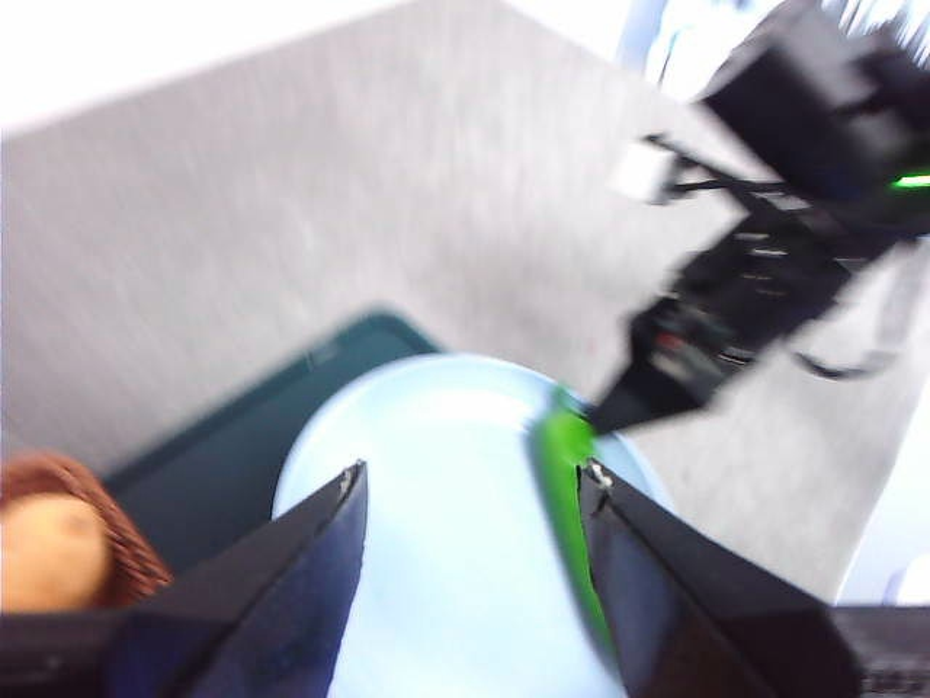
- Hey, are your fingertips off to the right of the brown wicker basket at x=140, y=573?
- Yes.
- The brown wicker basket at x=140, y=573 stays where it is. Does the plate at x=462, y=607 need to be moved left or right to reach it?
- Left.
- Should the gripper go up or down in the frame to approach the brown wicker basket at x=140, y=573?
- Down.
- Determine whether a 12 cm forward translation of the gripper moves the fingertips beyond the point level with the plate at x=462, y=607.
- No.
